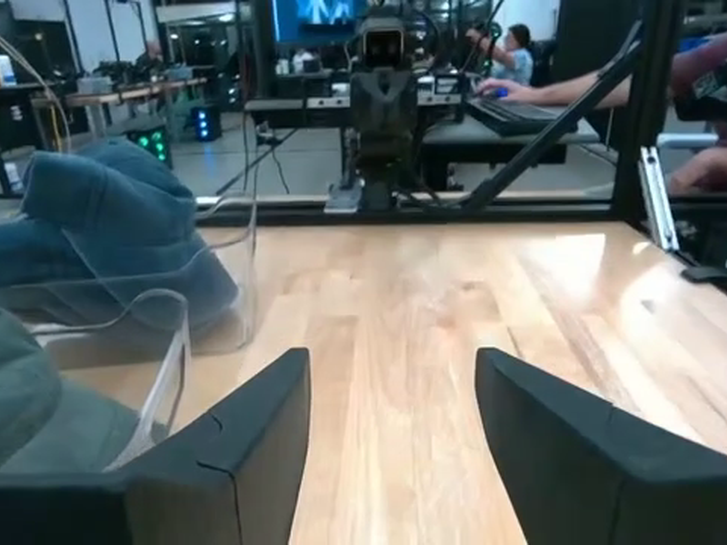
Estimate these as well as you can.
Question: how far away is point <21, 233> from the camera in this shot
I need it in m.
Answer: approximately 0.365 m

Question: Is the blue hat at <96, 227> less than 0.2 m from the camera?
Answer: nope

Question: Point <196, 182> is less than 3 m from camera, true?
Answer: nope

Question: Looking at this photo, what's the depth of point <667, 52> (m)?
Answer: approximately 0.638 m

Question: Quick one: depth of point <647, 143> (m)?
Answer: approximately 0.685 m

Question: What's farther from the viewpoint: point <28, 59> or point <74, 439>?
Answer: point <28, 59>

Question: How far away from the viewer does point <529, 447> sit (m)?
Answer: approximately 0.081 m

